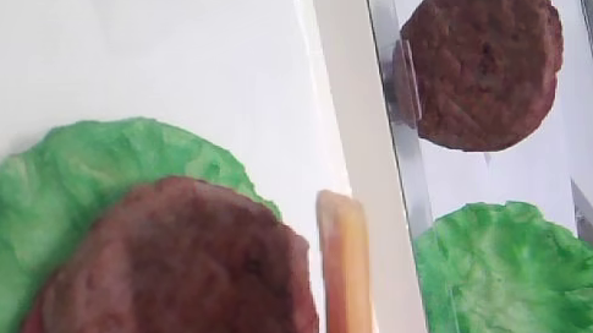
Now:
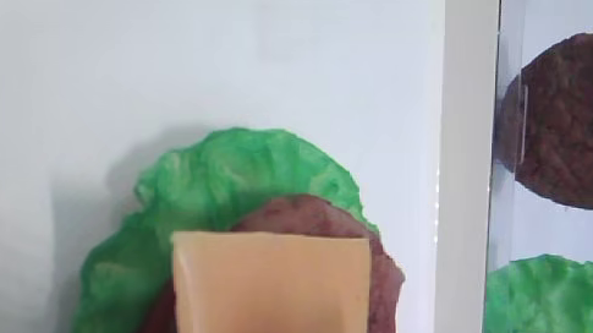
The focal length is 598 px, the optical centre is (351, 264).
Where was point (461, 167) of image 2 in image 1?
[361, 133]
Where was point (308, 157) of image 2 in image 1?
[177, 141]
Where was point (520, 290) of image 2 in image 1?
[452, 245]
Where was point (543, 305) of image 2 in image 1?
[477, 254]
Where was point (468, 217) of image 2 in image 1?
[380, 181]
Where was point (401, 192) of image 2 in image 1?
[305, 169]
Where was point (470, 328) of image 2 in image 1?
[408, 292]
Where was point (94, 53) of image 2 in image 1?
out of view
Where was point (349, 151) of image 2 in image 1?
[235, 135]
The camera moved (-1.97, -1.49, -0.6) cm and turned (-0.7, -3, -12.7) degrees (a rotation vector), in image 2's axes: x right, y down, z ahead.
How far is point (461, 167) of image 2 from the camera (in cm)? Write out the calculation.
Same point in image 1: (361, 133)
Lens distortion: small
Without the rotation = (361, 133) rotated by (0.7, 3, 12.7) degrees = (422, 134)
Shift in x = 422 - 461 = -39 px
Pixels from centre = 422 - 351 = 71 px
Depth = (focal length * move right - pixels from centre * move ahead) / shift = (598 * (-1.97) - 71 * (-0.6)) / (-39) = (-1178.06 - (-42.6)) / (-39) = -1135.46 / (-39) = 29.1 cm
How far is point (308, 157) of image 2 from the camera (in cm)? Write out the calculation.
Same point in image 1: (177, 141)
Lens distortion: small
Without the rotation = (177, 141) rotated by (0.7, 3, 12.7) degrees = (241, 103)
Shift in x = 241 - 308 = -67 px
Pixels from centre = 241 - 351 = -110 px
Depth = (focal length * move right - pixels from centre * move ahead) / shift = (598 * (-1.97) - (-110) * (-0.6)) / (-67) = (-1178.06 - 66) / (-67) = -1244.06 / (-67) = 18.6 cm
